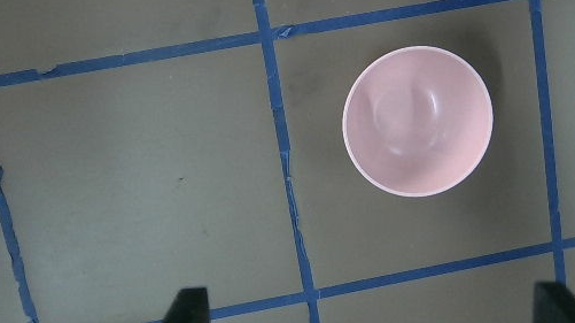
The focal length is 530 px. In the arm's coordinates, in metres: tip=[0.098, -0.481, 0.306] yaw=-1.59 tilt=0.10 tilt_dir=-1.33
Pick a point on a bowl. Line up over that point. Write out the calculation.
Bowl: pixel (416, 125)
Where the gripper would land: (312, 144)
Offset right in the image ≈ 0.092 m
Offset up in the image ≈ 0.015 m
Image right, in the arm's axes = (cos(yaw), sin(yaw)) = (cos(-1.59), sin(-1.59)) = (-0.019, -1.000)
Image up, in the arm's axes = (-sin(yaw), cos(yaw)) = (1.000, -0.019)
Move = offset right * image right + offset up * image up = 0.092 * (-0.019, -1.000) + 0.015 * (1.000, -0.019) = (0.013, -0.092) m
New position = tip + move = (0.098, -0.481) + (0.013, -0.092) = (0.111, -0.573) m
Length of the move = sqrt(0.013^2 + (-0.092)^2) = 0.093 m
Lined up already (within 0.02 m)? 0.093 >= 0.02, so no
